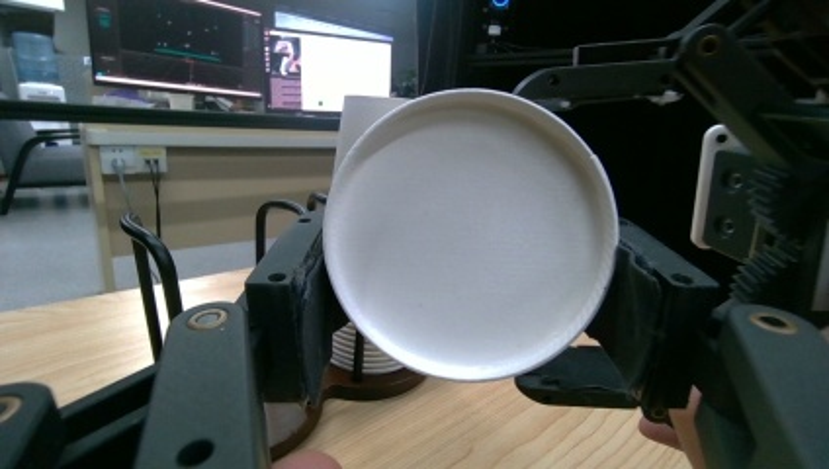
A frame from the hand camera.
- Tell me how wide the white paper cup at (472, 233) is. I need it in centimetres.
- 5.9 centimetres
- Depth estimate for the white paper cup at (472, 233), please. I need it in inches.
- 3.6 inches
